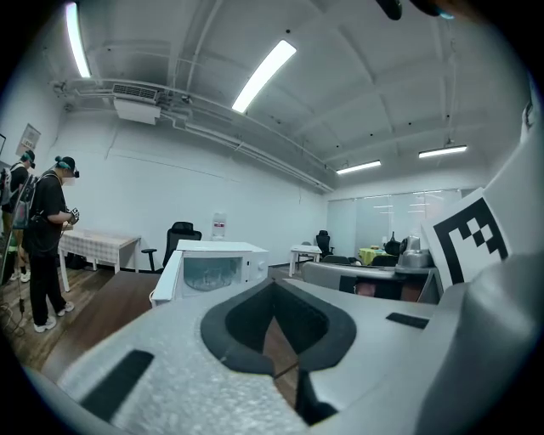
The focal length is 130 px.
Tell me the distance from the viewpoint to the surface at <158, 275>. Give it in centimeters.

63 cm

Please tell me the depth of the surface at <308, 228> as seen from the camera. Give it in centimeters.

429 cm

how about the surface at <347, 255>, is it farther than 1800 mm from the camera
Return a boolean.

True

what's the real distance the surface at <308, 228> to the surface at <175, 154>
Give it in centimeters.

421 cm

